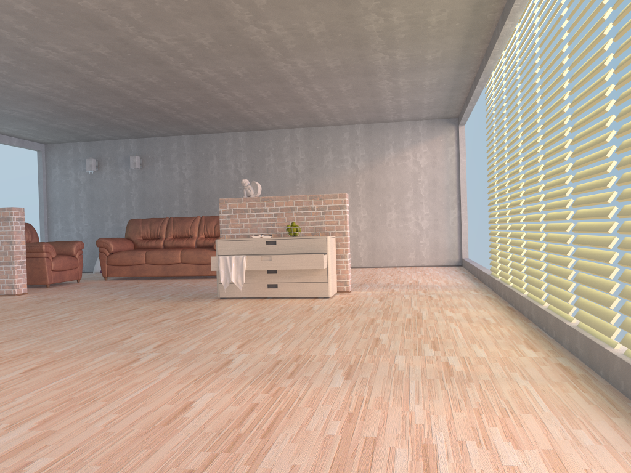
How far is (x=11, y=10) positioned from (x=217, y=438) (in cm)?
405

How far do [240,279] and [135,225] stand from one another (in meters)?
4.44

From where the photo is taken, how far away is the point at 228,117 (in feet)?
28.0

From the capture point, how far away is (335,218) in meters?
5.79

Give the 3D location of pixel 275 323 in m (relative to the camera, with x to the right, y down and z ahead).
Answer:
(-0.30, 0.64, 4.04)

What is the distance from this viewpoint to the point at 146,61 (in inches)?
223

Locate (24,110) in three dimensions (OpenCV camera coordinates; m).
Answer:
(-4.06, -1.76, 7.64)

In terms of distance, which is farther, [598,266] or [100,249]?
[100,249]

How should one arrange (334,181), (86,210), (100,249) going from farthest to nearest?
(86,210) → (334,181) → (100,249)

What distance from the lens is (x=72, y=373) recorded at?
8.93 feet

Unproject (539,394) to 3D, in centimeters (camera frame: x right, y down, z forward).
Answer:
(89, 63, 217)

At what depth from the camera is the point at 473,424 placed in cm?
187

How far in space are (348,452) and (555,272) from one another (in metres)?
2.09

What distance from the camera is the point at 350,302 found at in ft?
16.5

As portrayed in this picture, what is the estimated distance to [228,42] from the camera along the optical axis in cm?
515

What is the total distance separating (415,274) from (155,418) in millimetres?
6061

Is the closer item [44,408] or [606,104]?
[44,408]

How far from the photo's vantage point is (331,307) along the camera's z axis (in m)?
4.75

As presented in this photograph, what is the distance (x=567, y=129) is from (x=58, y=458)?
110 inches

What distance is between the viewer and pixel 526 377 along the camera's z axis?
2414mm

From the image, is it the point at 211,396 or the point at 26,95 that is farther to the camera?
the point at 26,95

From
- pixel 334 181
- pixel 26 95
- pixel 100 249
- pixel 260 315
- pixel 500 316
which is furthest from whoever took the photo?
pixel 334 181

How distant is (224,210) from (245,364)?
340cm
